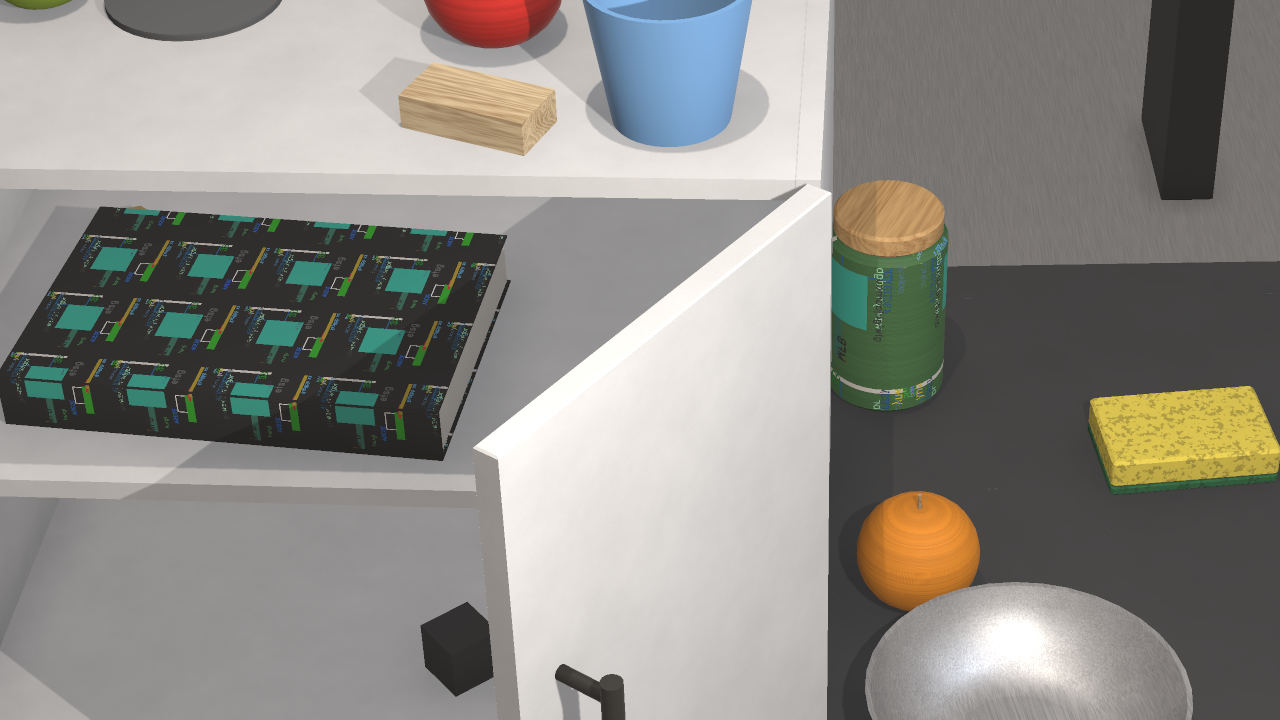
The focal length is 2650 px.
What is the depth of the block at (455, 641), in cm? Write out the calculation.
Physical span ≈ 4.6 cm
Opposite edges: (442, 614), (477, 685)
Apparent span = √((477 - 442)² + (685 - 614)²) = 79 px
Depth = focal length · physical span / apparent span = 2650 · 4.6 / 79 = 154.3 cm
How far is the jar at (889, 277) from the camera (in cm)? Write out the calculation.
Physical span ≈ 15.4 cm
Opposite edges: (888, 411), (890, 180)
Apparent span = √((890 - 888)² + (411 - 180)²) = 231 px
Depth = focal length · physical span / apparent span = 2650 · 15.4 / 231 = 176.7 cm
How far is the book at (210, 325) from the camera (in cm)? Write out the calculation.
Physical span ≈ 25.2 cm
Opposite edges: (36, 310), (484, 349)
Apparent span = √((484 - 36)² + (349 - 310)²) = 450 px
Depth = focal length · physical span / apparent span = 2650 · 25.2 / 450 = 148.4 cm
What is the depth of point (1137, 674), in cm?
152.4
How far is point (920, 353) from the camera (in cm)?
174.0
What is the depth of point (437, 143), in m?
1.29
